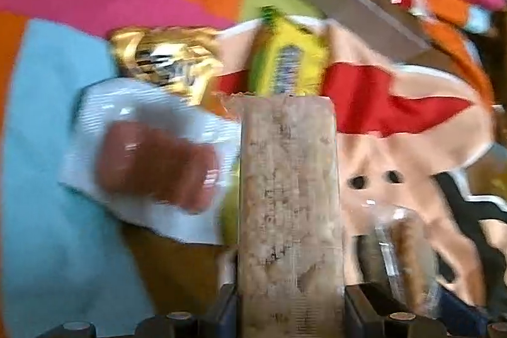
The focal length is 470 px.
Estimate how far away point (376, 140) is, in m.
0.357
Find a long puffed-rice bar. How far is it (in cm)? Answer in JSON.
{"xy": [289, 228], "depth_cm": 14.7}
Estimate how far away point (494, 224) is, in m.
0.365
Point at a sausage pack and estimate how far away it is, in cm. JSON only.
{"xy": [154, 163], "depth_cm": 20.8}
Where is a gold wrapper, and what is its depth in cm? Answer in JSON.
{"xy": [166, 60], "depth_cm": 21.7}
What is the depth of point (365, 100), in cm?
34.8
